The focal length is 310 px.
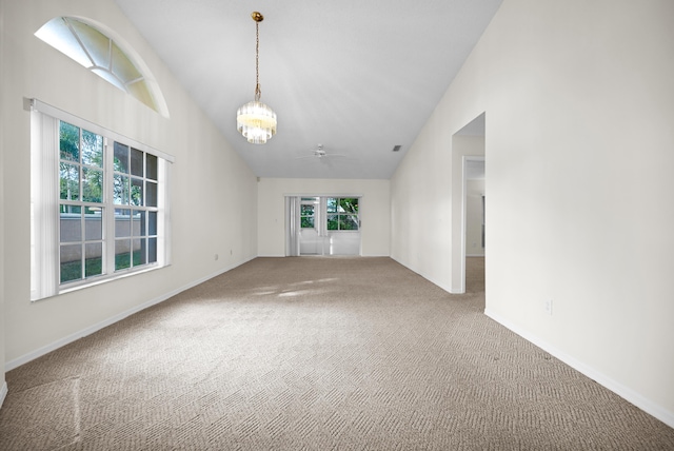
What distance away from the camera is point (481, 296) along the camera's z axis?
14.0ft

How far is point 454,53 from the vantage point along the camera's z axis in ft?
12.9

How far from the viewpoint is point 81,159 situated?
9.17ft

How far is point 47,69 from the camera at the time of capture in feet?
7.77

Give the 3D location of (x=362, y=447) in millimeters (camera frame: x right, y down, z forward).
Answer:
(117, 1003, 1388)

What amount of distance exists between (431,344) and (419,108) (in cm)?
407

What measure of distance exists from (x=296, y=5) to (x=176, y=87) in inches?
85.6

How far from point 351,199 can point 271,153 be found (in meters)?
6.17

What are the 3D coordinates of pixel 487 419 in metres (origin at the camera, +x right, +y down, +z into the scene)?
(0.78, 1.01, 1.59)

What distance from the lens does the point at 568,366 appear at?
2230 mm

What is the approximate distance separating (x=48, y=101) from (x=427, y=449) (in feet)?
11.3

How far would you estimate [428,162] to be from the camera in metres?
5.57

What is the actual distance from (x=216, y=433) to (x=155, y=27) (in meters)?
4.14

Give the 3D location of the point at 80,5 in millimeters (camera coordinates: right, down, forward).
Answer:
(-2270, -1944, 2715)

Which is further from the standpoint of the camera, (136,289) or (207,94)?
(207,94)

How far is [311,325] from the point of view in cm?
307

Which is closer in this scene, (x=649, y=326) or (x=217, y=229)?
(x=649, y=326)

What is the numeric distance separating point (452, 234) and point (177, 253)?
3966 millimetres

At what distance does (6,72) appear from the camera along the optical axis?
6.77 ft

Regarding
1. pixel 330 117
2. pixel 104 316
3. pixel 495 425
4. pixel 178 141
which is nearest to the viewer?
pixel 495 425

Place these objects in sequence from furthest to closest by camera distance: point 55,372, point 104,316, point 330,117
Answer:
point 330,117 → point 104,316 → point 55,372

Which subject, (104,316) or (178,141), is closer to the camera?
(104,316)

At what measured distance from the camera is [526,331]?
2.77m
